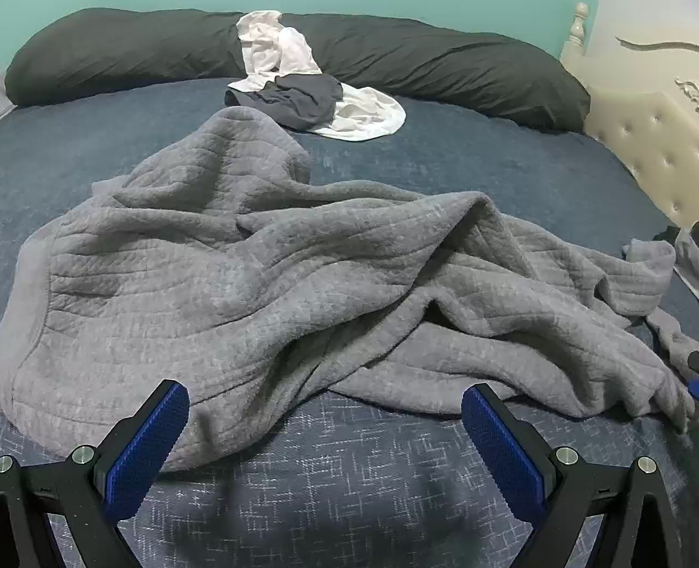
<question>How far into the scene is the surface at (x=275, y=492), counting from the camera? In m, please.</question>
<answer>0.157 metres</answer>
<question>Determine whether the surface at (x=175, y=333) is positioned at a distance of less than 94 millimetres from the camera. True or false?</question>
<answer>False</answer>
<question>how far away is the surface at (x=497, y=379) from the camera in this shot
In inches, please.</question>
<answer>8.4 inches</answer>
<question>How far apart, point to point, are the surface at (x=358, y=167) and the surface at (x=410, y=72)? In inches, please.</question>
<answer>19.3 inches</answer>
